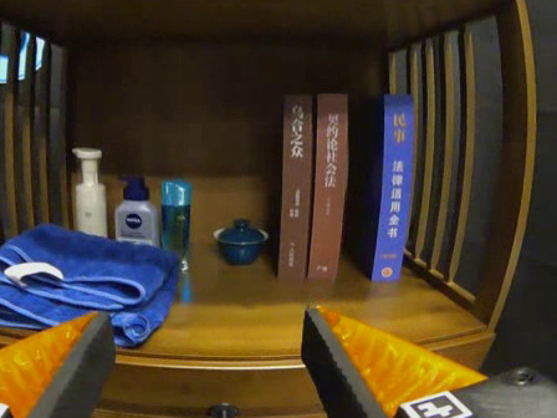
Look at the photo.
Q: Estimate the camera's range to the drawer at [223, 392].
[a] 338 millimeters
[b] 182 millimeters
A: [a]
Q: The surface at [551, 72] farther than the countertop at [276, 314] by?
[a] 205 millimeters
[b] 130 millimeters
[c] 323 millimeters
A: [c]
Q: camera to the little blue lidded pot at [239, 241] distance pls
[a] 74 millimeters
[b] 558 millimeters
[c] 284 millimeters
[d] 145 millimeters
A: [b]
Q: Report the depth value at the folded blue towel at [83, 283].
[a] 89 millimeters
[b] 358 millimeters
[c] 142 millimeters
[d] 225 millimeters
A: [b]
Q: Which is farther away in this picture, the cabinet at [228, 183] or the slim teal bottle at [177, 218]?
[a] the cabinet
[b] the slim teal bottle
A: [a]
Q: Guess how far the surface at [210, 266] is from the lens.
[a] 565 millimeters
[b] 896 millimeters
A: [a]
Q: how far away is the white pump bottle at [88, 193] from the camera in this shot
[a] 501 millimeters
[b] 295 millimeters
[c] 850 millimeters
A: [a]
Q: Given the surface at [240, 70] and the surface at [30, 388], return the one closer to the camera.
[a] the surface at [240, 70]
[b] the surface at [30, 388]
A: [b]
